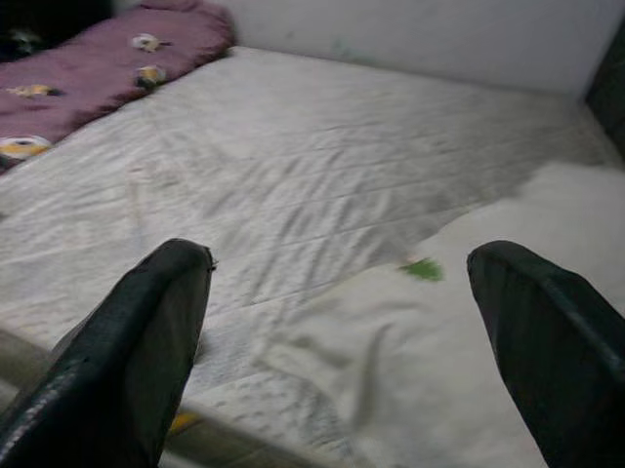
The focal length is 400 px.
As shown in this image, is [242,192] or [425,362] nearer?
[425,362]

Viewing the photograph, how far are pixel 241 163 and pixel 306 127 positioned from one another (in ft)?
0.758

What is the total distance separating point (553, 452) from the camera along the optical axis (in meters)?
0.071

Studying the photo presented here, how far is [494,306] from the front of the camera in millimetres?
92

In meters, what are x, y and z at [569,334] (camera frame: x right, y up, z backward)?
(0.043, -0.018, -0.066)

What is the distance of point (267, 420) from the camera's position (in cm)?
41.0

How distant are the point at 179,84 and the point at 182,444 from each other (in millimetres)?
1028

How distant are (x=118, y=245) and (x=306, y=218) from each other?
11.77 inches

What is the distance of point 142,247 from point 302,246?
0.245m

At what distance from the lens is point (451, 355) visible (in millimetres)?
340

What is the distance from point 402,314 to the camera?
1.245 feet

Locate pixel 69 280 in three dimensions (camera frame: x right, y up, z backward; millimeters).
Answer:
(-334, -70, -545)

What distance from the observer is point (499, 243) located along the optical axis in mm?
96

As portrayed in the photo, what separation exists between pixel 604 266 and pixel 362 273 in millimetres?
235

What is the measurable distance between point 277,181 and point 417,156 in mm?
333

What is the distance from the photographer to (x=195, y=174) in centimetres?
77.7

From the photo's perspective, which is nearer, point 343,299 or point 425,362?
point 425,362

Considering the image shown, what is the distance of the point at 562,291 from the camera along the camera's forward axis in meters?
0.071

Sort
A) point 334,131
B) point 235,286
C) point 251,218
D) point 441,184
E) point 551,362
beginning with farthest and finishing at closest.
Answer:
1. point 334,131
2. point 441,184
3. point 251,218
4. point 235,286
5. point 551,362

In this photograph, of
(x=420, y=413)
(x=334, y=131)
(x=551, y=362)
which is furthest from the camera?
(x=334, y=131)

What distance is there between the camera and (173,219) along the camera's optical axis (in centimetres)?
66.0

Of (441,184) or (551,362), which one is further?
(441,184)

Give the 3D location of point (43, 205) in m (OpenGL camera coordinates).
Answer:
(-0.461, 0.042, -0.678)
